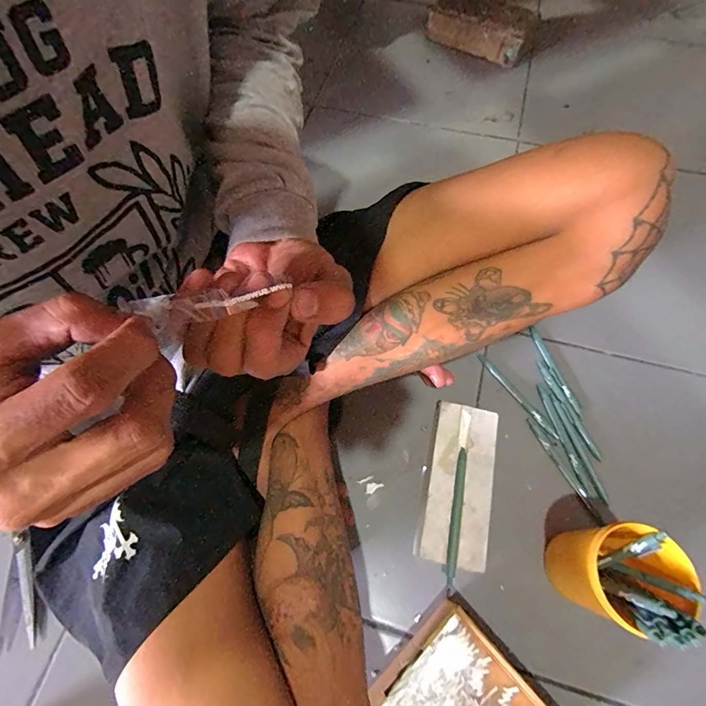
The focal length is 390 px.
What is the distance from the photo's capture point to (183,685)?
267 mm

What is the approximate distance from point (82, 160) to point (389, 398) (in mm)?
418

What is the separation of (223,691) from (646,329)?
25.71 inches

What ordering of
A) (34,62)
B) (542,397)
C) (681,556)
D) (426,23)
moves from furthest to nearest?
1. (426,23)
2. (542,397)
3. (681,556)
4. (34,62)

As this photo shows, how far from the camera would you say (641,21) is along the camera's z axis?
3.108 feet

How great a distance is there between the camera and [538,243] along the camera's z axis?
31.4 centimetres

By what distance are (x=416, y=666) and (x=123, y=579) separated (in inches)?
11.94

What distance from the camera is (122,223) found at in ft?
0.864

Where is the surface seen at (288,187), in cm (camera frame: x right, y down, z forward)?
(-4.8, -12.4, 29.4)

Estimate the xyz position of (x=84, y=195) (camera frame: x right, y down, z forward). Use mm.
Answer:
(-154, -91, 226)

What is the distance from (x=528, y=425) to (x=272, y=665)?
0.392 meters

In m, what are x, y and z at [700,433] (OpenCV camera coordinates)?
(0.463, 0.108, 0.525)

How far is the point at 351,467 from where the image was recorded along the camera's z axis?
19.73 inches

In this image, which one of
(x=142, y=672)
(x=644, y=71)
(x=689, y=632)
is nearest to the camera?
(x=142, y=672)

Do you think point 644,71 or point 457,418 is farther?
point 644,71

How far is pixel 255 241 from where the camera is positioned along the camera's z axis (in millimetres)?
267

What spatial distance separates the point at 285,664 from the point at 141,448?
237 mm

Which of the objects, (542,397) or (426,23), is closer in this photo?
(542,397)

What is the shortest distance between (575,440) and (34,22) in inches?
23.34

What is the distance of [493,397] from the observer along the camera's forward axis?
0.535 m

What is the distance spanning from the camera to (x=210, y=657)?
0.281 m

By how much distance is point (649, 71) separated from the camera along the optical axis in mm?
920

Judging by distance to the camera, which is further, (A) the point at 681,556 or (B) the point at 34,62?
(A) the point at 681,556
